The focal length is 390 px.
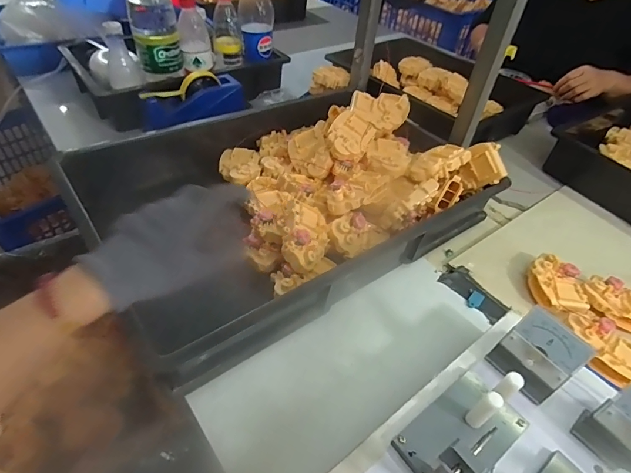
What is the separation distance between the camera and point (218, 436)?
0.41 metres

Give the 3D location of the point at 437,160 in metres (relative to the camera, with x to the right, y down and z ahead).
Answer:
(0.195, -0.121, 0.615)

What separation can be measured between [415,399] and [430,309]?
17.1cm

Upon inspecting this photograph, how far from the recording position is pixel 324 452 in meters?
0.43

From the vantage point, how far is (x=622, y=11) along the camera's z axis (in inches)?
38.09

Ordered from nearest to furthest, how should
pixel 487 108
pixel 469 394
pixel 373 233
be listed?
pixel 469 394 < pixel 373 233 < pixel 487 108

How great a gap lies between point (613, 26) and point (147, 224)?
4.069 ft

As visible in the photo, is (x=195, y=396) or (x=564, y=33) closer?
(x=195, y=396)

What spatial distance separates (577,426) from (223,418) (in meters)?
0.36

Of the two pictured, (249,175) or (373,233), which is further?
(249,175)

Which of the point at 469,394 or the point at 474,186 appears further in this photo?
the point at 474,186

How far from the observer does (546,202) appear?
0.75 metres

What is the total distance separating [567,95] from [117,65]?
1.01 meters

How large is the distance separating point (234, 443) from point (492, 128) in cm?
72.0

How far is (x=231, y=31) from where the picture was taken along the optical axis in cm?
92.3

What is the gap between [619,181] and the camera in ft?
2.40

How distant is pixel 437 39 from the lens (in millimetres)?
1574

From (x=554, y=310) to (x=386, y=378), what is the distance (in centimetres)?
26.7

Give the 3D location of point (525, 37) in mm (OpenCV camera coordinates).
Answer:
(597, -565, 1095)

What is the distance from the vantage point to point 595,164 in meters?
0.75

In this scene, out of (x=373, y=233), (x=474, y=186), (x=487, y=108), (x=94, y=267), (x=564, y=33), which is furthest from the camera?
(x=564, y=33)

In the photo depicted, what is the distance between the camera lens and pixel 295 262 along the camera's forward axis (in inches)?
19.92

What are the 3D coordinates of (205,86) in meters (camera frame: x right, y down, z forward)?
(-0.220, -0.299, 0.768)
